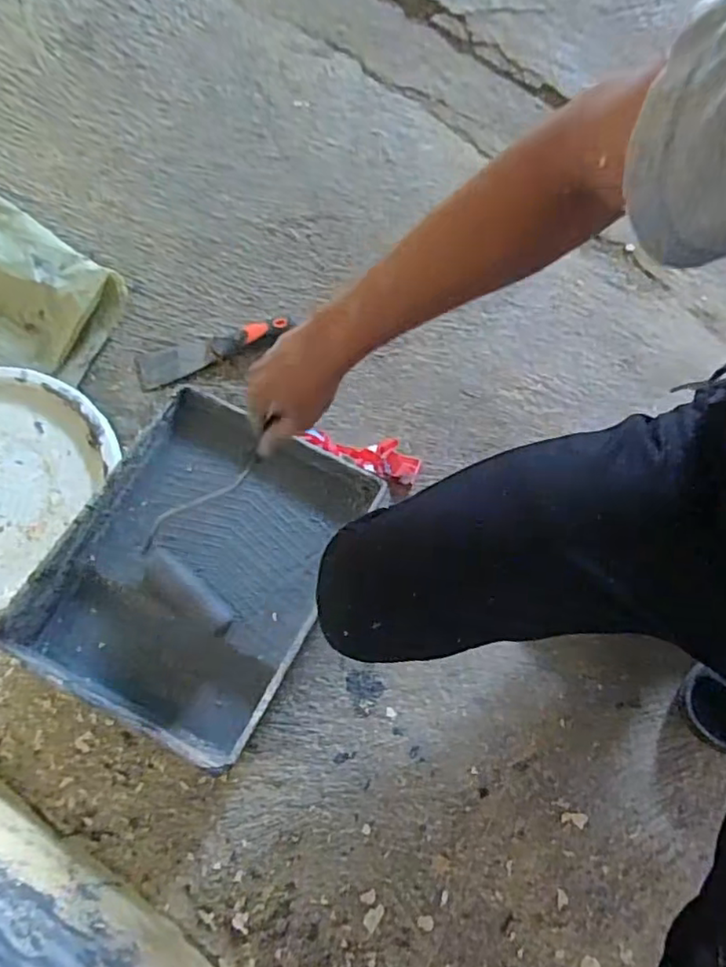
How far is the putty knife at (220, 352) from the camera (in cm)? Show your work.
Opposite edges: (136, 372), (292, 326)
Physical size parallel to the image plane ≈ 20.3 cm
Size in the image = √((292 - 136)² + (372 - 326)²) = 163 px
Focal length ≈ 610 px
Depth = focal length × physical size / size in the image = 610 × 20.3 / 163 = 76.0 cm
